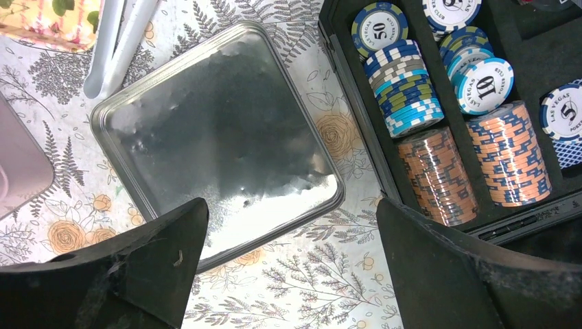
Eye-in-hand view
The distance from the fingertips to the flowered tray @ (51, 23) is 0.290 m.
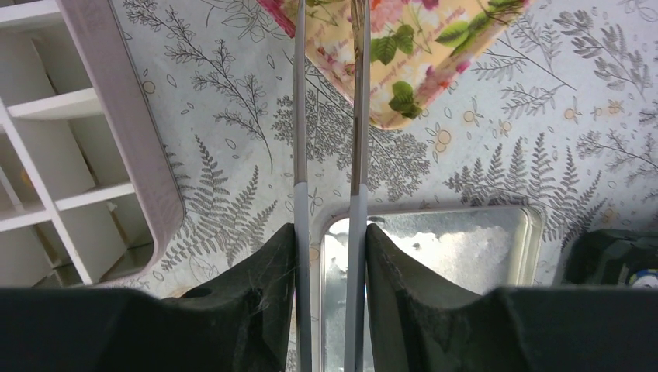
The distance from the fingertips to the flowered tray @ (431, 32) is 0.160 m.
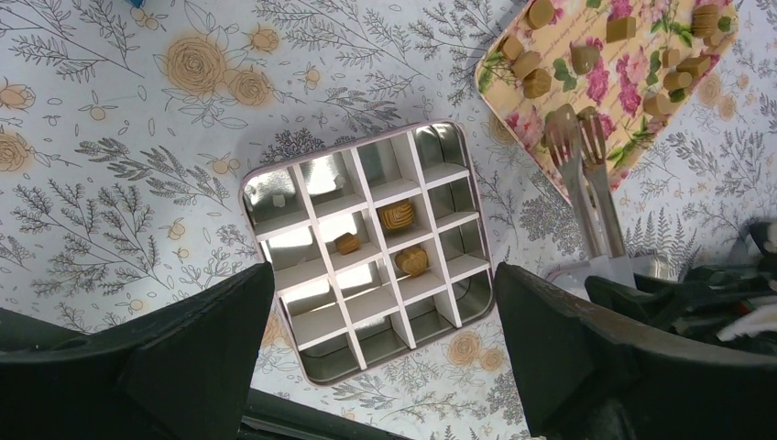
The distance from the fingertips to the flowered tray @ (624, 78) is 0.411 m.
